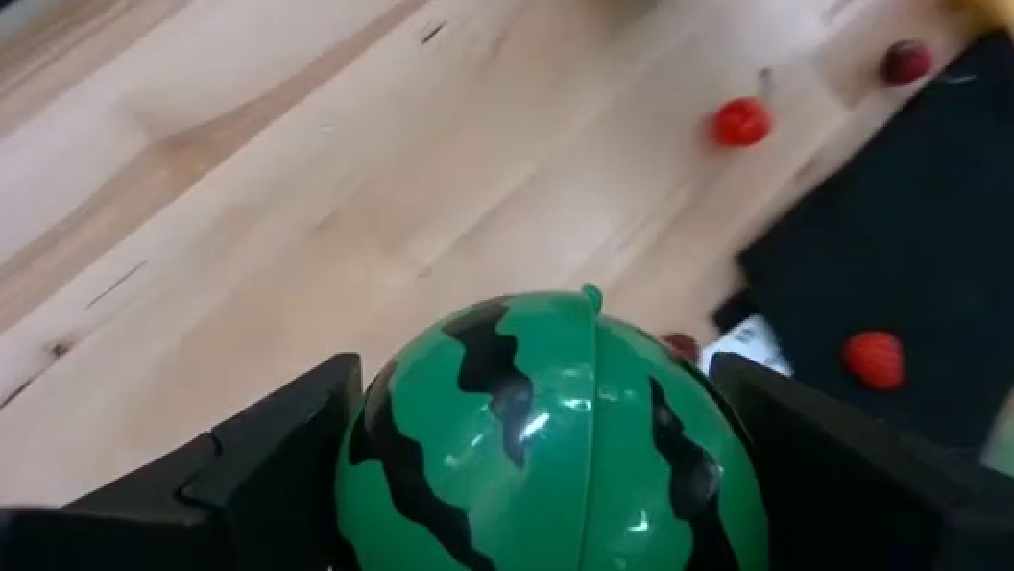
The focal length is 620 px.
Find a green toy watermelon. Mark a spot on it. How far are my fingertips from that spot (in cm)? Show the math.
Where the fingertips would meet: pixel (549, 387), depth: about 11.0 cm
Green toy watermelon: pixel (550, 493), depth: about 7.0 cm
Forward = object depth - fingertip depth = 7.0 - 11.0 = -4.0 cm
Right of the fingertips: about -0.4 cm
Down from the fingertips: about 0.5 cm
Total distance = sqrt(forward^2 + right^2 + down^2) = sqrt((-4.0)^2 + (-0.4)^2 + 0.5^2) = 4.1 cm
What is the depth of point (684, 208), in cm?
30.5
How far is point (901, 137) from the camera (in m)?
0.34
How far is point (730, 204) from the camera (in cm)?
31.2
